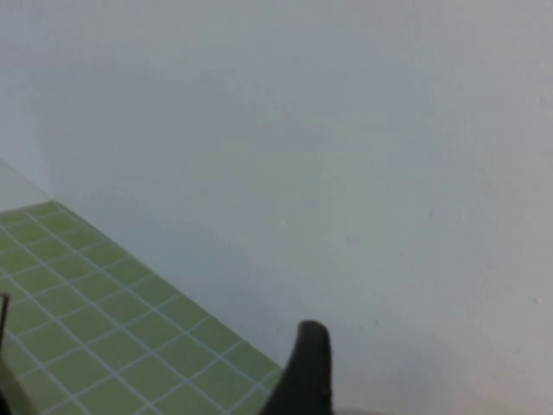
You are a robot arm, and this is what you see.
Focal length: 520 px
(1) Depth estimate for the spot at pixel (362,200), please. Use metres. Answer in a sentence.
Solution: The camera's distance to the spot at pixel (362,200) comes out to 0.382 m.
(2) In this picture, how far from the camera is the spot at pixel (347,28) (metres)? Answer in a sentence.
Solution: The spot at pixel (347,28) has a depth from the camera of 0.351 m.
(3) Camera-to-spot at pixel (376,207) range (metres)? Answer in a sentence.
Solution: In this image, the depth of the spot at pixel (376,207) is roughly 0.376 m.
(4) Estimate the distance from the camera to the spot at pixel (168,339). Use metres. Answer in a sentence.
Solution: The camera's distance to the spot at pixel (168,339) comes out to 0.520 m.
